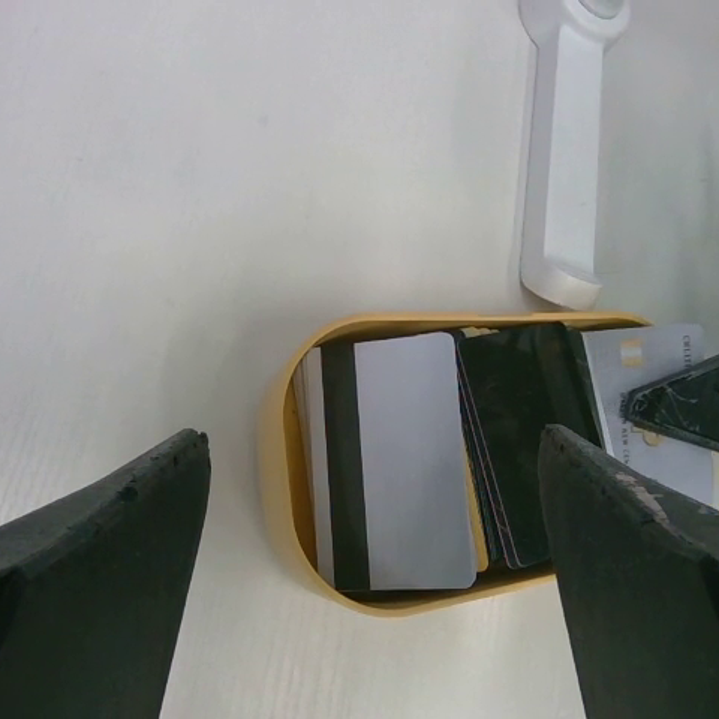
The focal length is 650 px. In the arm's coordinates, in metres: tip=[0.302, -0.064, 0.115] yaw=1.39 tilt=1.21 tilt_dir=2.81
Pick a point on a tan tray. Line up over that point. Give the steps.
Tan tray: at (271, 451)
Where the gripper would land: (286, 479)
Gap right in the image ≈ -0.004 m
Gap up in the image ≈ 0.010 m
Image right, in the arm's axes = (cos(yaw), sin(yaw)) = (cos(1.39), sin(1.39)) = (0.180, 0.984)
Image up, in the arm's axes = (-sin(yaw), cos(yaw)) = (-0.984, 0.180)
Move = gap right × image right + gap up × image up = -0.004 × (0.180, 0.984) + 0.010 × (-0.984, 0.180) = (-0.011, -0.002) m
Target = tip + move = (0.302, -0.064) + (-0.011, -0.002) = (0.291, -0.066) m
Distance to move = √((-0.011)² + (-0.002)²) = 0.011 m
Lined up before moving (within 0.02 m)? 0.011 < 0.02, so yes
